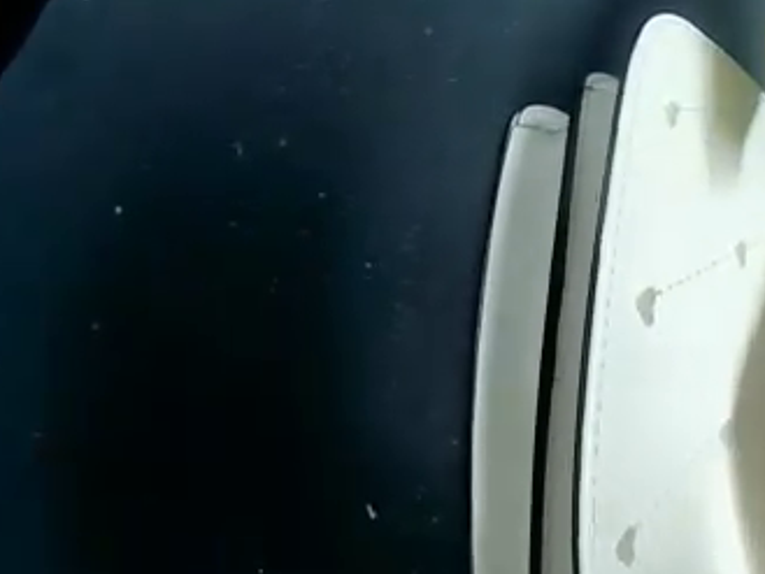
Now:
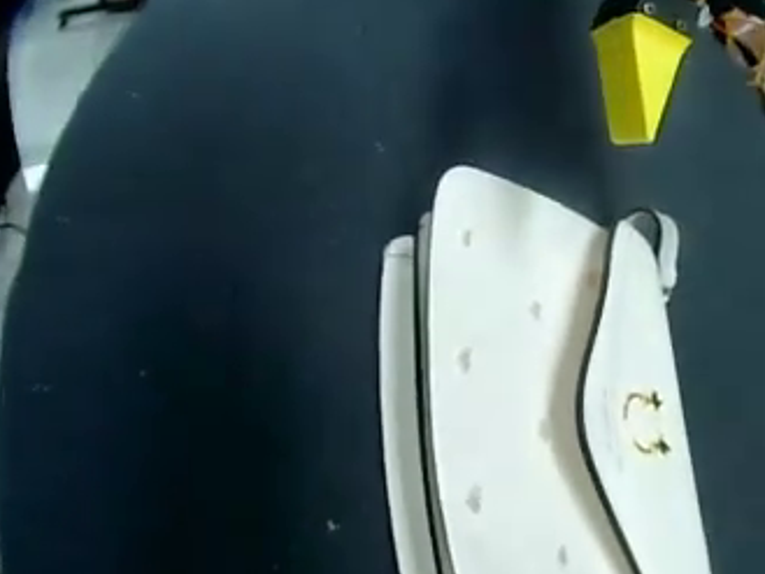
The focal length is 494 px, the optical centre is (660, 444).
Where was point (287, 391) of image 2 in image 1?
[322, 288]
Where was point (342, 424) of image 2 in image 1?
[402, 355]
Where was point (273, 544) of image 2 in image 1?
[262, 532]
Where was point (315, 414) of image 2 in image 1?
[360, 333]
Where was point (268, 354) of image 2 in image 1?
[304, 225]
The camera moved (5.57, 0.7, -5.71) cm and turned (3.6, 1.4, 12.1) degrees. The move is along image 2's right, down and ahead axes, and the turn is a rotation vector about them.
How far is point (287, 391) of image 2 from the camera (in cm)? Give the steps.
In image 1: (322, 288)
Lens distortion: too large to triangulate
Depth ≈ 14.9 cm
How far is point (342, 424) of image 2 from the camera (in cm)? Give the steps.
In image 1: (402, 355)
Lens distortion: too large to triangulate
Depth ≈ 16.6 cm
